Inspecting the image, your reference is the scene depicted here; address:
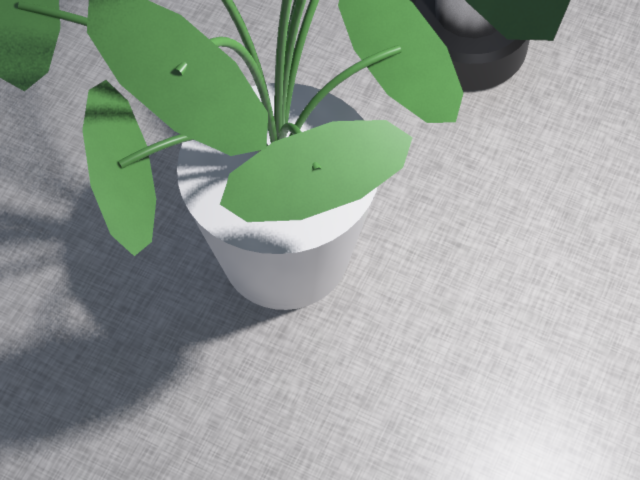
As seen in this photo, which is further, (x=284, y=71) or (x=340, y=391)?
(x=340, y=391)

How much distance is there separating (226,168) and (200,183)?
0.051ft

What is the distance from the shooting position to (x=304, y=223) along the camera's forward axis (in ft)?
2.026

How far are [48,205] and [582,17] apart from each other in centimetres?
35.6

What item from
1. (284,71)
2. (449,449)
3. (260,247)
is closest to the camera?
(284,71)

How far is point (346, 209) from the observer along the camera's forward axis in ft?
2.038

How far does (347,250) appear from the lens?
0.653 m

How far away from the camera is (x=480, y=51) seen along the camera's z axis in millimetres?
742

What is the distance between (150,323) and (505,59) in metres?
0.263

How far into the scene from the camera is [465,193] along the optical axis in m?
0.734

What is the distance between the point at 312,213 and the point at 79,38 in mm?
324

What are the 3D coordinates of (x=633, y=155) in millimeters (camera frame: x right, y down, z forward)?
(188, -51, 746)

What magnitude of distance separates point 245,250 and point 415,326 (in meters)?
0.128

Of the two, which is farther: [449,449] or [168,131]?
[168,131]

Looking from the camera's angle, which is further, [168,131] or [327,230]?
[168,131]

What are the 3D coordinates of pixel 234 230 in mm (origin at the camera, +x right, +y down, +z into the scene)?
(-42, -5, 616)

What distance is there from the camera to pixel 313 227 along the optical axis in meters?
0.616

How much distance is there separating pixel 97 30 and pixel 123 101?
9.8 centimetres

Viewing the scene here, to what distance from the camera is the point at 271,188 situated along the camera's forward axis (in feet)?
1.740

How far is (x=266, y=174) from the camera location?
53.0 centimetres

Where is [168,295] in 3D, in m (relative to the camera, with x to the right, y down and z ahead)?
(-0.086, 0.031, 0.704)

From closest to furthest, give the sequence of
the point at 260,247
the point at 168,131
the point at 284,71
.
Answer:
the point at 284,71
the point at 260,247
the point at 168,131

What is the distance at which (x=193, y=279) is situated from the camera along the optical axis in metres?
0.708
